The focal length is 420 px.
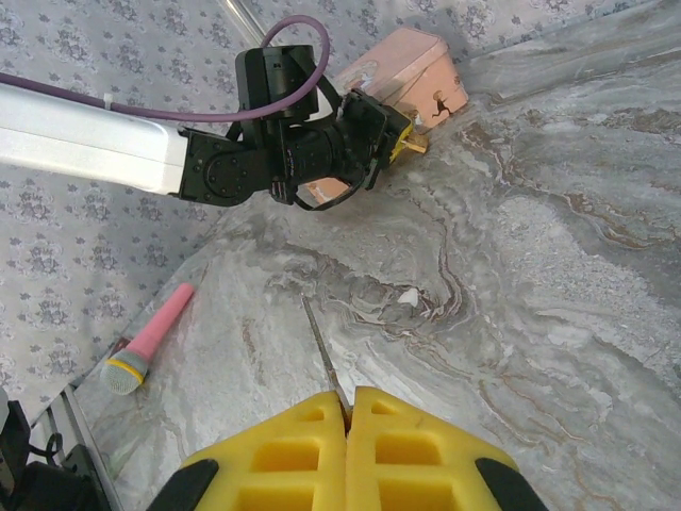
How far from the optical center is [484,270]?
0.332 meters

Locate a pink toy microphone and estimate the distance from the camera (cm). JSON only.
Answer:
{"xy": [149, 341], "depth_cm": 55.4}

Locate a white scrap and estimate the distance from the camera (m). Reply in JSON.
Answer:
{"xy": [408, 297], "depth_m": 0.363}

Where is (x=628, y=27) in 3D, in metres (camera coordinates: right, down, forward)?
(0.299, -0.238, 0.431)

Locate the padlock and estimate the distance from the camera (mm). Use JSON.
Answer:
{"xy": [415, 142], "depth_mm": 499}

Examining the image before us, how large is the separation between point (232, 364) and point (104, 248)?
399 millimetres

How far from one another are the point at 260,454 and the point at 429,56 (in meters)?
0.493

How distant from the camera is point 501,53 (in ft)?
1.826

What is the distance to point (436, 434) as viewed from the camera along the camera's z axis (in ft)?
0.231

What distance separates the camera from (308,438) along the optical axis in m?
0.071

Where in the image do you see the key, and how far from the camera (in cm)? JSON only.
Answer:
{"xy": [319, 341], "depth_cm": 38.8}

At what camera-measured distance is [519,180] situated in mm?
377

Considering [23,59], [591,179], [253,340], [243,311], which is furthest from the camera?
[23,59]

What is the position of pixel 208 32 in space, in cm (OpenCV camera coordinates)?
(-25.8, -42.6, 79.0)

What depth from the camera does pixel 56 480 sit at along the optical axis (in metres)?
0.418

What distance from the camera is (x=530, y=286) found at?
0.980ft

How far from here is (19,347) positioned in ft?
2.071

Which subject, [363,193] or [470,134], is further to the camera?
[363,193]

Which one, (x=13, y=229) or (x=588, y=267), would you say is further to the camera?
(x=13, y=229)

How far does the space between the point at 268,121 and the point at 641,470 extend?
0.328 m

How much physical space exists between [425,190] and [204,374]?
0.321m
